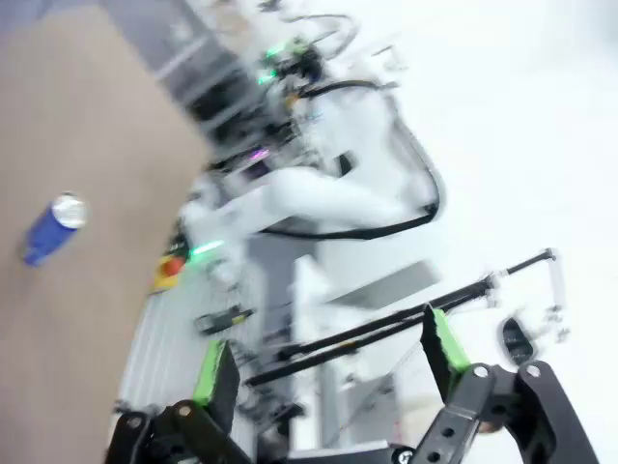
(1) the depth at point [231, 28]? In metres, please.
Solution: approximately 2.20 m
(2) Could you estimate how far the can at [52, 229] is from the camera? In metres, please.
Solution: approximately 0.34 m
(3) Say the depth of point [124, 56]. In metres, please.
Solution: approximately 0.74 m
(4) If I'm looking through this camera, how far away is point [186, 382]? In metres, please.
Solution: approximately 0.76 m
